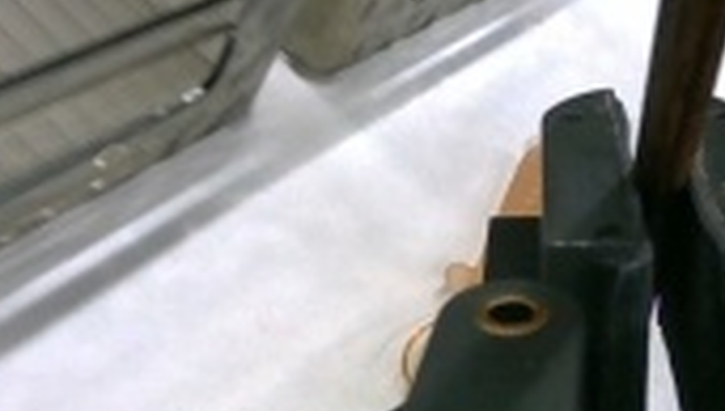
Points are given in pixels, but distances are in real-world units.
<question>What's the spatial distance between pixel (82, 65) and pixel (705, 247)?</question>
<answer>Somewhere around 16.6 centimeters.</answer>
<question>Say the depth of pixel (544, 358).</question>
<answer>6.7 centimeters or so.</answer>
<question>What's the camera's distance to pixel (362, 61)?</question>
<answer>Somewhere near 35.7 centimeters.</answer>
<question>Which is the closer of the two, pixel (248, 40) or pixel (256, 146)?</question>
<answer>Pixel (248, 40) is in front.</answer>
<question>Camera-to-pixel (82, 65) range?</question>
<answer>21.6 centimeters from the camera.</answer>
